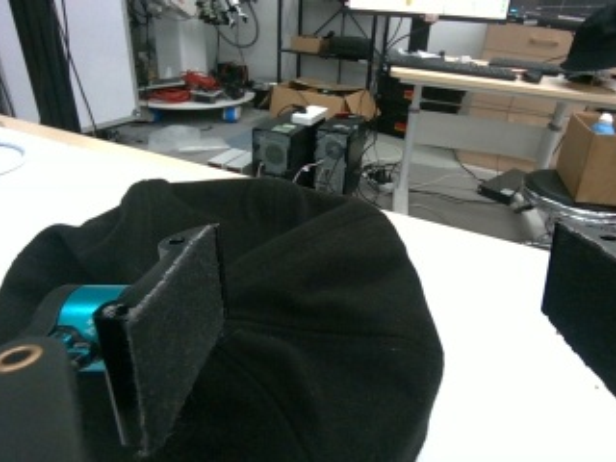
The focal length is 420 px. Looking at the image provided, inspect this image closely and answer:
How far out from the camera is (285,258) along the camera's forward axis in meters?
0.191

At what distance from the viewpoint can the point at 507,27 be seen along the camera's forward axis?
2121mm

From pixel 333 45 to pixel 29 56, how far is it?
2.067 metres

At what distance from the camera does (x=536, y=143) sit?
1.693 m

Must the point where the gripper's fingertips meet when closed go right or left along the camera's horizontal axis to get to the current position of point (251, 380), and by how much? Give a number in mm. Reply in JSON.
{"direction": "left", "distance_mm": 39}

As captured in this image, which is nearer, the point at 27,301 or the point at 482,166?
the point at 27,301

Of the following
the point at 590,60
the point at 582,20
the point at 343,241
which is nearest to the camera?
the point at 343,241

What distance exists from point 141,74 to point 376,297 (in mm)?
3125

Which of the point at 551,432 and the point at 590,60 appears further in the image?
the point at 590,60

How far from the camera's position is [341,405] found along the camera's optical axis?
15.9cm

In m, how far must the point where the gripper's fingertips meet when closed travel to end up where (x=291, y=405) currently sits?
0.075

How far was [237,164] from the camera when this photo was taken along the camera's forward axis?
5.941 feet

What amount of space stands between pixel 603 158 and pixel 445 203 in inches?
39.14

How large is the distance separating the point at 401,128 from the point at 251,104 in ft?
3.882

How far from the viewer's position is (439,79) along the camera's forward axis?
130.0 centimetres

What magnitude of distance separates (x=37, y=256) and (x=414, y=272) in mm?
201

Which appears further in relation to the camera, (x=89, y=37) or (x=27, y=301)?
(x=89, y=37)

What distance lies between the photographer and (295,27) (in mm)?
3188

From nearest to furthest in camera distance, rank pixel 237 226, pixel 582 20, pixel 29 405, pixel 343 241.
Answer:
pixel 29 405 → pixel 343 241 → pixel 237 226 → pixel 582 20

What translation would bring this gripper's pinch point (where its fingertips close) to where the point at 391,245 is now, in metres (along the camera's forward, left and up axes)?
(0.102, -0.026, 0.001)

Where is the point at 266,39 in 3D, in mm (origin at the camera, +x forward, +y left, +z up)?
(3206, 309, 1459)

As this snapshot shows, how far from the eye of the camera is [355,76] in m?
3.076

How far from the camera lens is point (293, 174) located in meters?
1.705

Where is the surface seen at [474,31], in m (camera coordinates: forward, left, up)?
(2.415, -0.995, 1.191)

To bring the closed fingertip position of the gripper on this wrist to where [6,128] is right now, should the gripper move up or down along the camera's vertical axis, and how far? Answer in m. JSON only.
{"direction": "up", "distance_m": 0.161}

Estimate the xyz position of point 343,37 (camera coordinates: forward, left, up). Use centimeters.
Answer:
(289.8, -25.2, 135.1)

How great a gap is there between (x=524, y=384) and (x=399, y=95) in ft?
8.759
